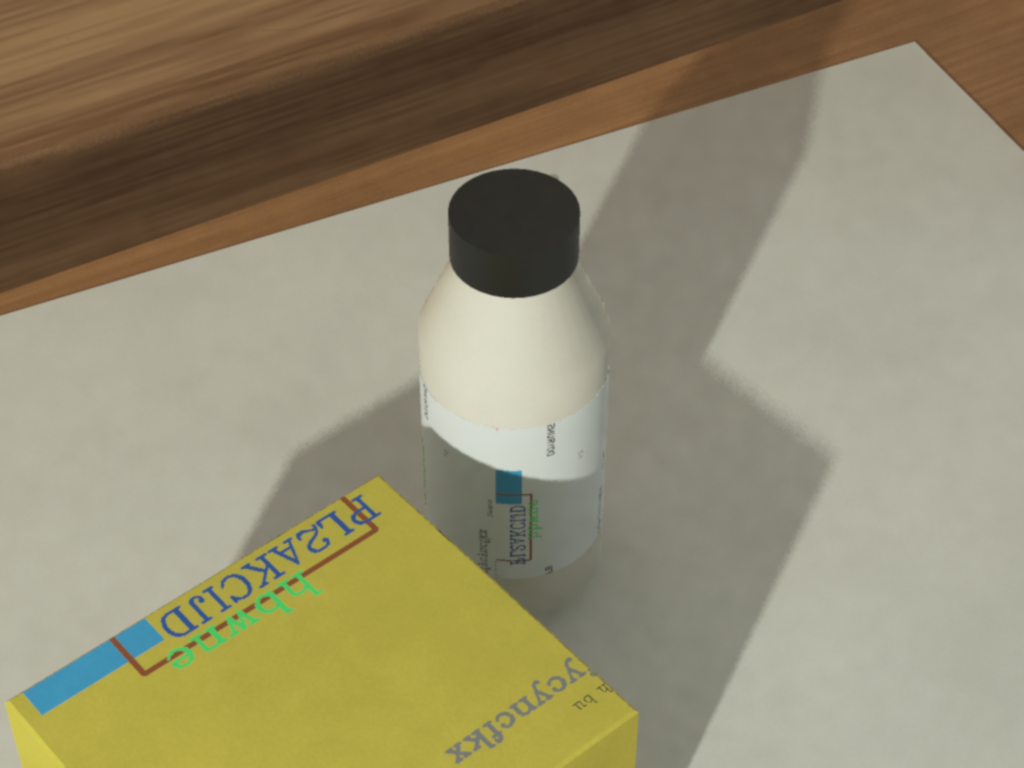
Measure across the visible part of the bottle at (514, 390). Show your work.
Actual size ≈ 4.5 cm
Endpoints: (420, 387), (607, 393)
Size in the image = √((607 - 420)² + (393 - 387)²) = 187 px
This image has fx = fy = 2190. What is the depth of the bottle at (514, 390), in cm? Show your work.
Distance from the camera = focal length × actual size / size in the image = 2190 × 4.5 / 187 = 52.7 cm
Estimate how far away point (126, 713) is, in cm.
45.3
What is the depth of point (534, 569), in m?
0.551
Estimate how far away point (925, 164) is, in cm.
69.0
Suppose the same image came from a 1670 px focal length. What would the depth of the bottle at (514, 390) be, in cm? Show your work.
Distance from the camera = focal length × actual size / size in the image = 1670 × 4.5 / 187 = 40.2 cm
